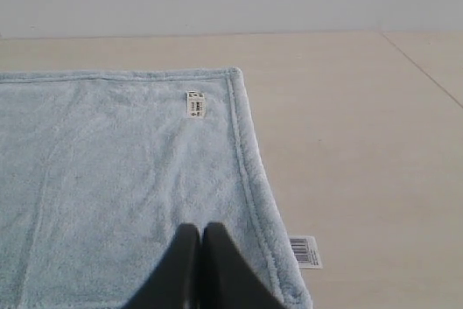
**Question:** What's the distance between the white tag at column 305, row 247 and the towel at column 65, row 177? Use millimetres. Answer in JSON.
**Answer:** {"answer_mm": 214}

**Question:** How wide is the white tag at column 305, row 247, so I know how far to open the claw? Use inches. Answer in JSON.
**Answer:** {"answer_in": 0.7}

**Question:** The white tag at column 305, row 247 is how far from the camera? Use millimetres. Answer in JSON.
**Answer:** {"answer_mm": 332}

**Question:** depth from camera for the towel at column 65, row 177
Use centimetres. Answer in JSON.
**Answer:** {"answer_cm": 38.6}

